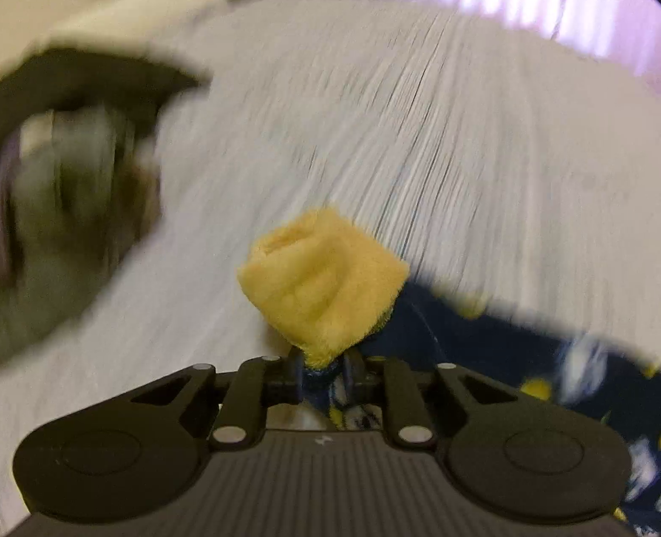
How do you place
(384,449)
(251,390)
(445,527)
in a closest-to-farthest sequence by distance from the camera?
1. (445,527)
2. (384,449)
3. (251,390)

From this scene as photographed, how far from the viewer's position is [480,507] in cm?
3.8

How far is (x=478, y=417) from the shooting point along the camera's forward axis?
6.3 cm

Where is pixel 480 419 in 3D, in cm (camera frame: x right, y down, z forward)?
(3.5, 3.5, 6.2)

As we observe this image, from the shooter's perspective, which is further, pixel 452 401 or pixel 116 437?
pixel 452 401

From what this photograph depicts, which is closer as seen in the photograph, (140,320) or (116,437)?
(116,437)

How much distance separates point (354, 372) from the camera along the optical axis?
0.101 meters

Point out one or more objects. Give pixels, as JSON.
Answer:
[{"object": "pale ribbed bedcover", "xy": [414, 144]}, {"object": "navy fleece garment", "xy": [520, 357]}]

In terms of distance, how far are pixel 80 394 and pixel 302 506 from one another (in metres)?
0.224

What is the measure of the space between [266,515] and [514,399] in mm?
68

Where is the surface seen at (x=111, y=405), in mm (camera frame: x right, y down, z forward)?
(-55, 34, 60)

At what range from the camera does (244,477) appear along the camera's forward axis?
0.048m

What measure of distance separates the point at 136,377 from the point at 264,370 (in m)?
0.137

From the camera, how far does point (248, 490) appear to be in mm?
44

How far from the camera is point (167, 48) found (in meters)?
0.502

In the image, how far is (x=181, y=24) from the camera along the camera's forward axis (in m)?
0.647

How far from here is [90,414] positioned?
5.4cm

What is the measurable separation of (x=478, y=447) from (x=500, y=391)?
28 mm
